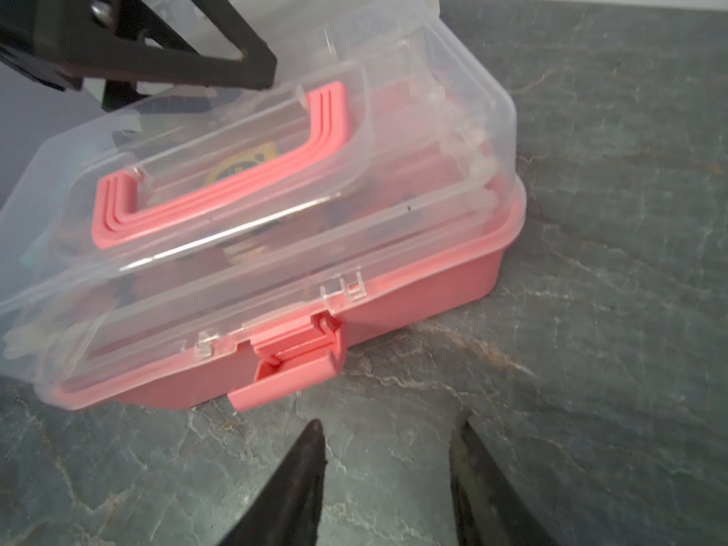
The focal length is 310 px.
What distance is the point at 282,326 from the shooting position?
0.485ft

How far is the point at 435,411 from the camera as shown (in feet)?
0.605

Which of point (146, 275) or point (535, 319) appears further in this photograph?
point (535, 319)

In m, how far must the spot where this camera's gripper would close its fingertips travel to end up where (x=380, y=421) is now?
0.102

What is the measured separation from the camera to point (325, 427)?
0.199 metres

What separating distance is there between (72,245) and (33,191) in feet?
0.162

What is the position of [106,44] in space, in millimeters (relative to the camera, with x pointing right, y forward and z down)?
(-86, 107, -72)

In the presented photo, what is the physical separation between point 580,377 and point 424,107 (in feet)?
0.541

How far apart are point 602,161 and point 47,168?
0.373m

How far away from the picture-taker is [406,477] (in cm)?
17.3

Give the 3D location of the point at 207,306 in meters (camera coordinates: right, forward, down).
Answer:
(-0.071, 0.144, 0.014)

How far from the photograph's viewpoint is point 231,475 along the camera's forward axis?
0.662 feet

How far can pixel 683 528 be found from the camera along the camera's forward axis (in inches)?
5.19

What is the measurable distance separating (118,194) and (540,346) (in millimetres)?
237

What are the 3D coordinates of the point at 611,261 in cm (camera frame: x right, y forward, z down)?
(16.7, 19.6, -0.7)

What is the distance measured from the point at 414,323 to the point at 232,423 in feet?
0.464

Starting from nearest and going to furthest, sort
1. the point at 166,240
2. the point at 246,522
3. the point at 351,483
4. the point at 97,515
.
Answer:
the point at 246,522 < the point at 166,240 < the point at 351,483 < the point at 97,515

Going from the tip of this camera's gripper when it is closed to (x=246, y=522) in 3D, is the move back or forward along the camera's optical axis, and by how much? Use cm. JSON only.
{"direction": "back", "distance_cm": 3.4}

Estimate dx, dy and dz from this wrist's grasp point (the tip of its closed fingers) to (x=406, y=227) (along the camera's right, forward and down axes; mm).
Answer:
(12, 34, -67)

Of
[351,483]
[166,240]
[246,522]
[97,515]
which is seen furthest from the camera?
[97,515]

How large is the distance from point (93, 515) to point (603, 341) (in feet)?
1.126

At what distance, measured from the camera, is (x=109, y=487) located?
223 millimetres

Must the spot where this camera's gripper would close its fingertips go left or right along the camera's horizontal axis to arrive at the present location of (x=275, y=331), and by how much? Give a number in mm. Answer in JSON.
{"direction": "left", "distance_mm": 48}

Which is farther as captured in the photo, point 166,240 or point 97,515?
point 97,515

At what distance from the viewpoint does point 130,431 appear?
0.785 feet

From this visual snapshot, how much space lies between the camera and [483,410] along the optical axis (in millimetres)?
177

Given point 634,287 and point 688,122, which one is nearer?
point 634,287
